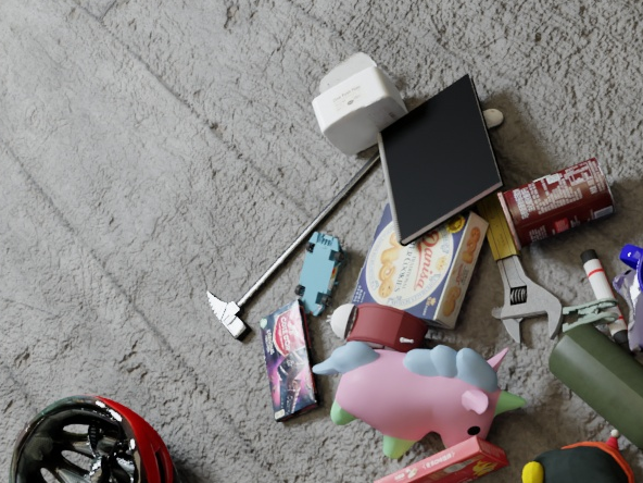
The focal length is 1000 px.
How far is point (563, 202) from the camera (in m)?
1.125
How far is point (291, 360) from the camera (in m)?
1.302
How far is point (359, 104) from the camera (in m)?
1.295
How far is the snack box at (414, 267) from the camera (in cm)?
124.2
